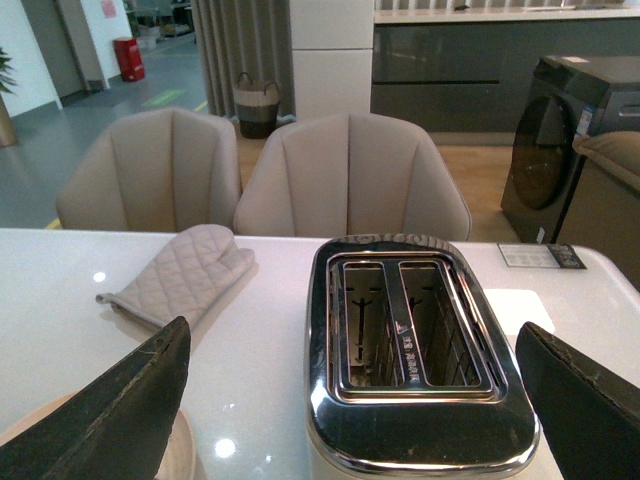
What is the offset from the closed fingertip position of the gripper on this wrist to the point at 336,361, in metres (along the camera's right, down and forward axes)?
(0.004, 0.064, 0.192)

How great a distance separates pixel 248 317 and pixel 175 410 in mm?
523

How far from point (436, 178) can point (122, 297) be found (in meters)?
0.646

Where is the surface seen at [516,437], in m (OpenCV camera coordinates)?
(0.120, 0.118, 0.241)

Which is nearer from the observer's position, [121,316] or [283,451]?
[283,451]

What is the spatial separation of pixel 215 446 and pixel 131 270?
1.294 ft

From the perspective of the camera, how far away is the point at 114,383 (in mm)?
74

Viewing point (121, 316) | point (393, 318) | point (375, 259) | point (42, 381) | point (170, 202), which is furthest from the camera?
point (170, 202)

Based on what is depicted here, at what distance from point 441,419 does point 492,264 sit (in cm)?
51.6

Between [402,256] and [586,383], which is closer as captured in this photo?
[586,383]

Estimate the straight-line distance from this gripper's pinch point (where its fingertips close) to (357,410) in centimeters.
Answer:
18.2

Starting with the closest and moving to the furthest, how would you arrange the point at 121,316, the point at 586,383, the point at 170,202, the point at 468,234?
the point at 586,383 < the point at 121,316 < the point at 468,234 < the point at 170,202

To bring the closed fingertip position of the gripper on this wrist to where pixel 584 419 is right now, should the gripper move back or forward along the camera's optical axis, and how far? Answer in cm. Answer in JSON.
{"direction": "back", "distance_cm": 2.3}

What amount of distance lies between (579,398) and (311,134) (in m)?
0.879

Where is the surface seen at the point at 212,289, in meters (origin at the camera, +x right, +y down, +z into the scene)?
(-0.166, 0.070, 0.614)

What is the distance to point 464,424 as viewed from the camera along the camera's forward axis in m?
0.249

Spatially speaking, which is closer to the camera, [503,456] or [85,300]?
[503,456]

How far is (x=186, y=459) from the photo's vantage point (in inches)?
16.12

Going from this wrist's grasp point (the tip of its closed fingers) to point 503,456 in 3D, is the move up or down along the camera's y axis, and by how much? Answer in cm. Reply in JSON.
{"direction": "down", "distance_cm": 10.3}

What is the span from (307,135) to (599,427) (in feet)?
2.897

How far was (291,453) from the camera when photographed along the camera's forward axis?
1.404 ft

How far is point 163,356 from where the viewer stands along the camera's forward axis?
83 millimetres

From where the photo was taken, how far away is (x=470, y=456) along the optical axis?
0.768 feet

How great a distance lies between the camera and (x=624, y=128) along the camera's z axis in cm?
150.5

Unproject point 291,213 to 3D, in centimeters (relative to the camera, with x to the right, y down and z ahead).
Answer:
(-6.5, -7.1, 92.2)

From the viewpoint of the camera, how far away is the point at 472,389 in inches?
10.63

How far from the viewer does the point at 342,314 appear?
1.098ft
